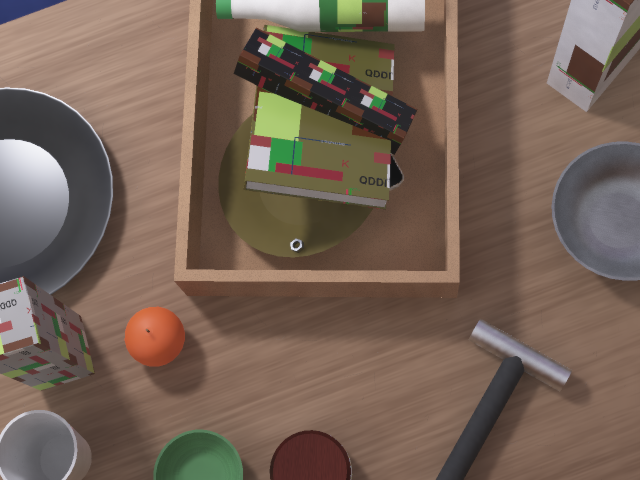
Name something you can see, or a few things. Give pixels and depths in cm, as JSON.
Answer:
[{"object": "book", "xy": [320, 140], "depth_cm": 120.9}, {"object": "box", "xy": [323, 87], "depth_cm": 121.3}]

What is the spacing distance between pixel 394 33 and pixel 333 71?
148 mm

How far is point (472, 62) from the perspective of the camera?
1.326 meters

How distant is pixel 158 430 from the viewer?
124.3 centimetres

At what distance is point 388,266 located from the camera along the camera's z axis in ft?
4.160

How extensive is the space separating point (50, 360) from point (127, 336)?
0.329 feet

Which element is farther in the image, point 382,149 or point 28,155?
point 28,155

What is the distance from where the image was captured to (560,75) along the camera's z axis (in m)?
1.268

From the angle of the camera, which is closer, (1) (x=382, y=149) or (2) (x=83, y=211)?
(1) (x=382, y=149)

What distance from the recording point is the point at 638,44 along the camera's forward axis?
1279 millimetres

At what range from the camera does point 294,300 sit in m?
1.269

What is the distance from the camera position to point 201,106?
1296 mm

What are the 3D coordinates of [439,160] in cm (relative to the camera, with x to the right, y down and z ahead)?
(13.5, -9.0, 129.5)

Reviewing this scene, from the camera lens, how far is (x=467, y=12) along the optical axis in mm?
1343

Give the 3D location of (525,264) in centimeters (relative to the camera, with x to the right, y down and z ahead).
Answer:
(22.7, 2.7, 126.0)

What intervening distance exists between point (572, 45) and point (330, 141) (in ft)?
0.888

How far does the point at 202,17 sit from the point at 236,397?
1.412 ft

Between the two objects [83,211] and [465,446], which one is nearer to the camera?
[465,446]
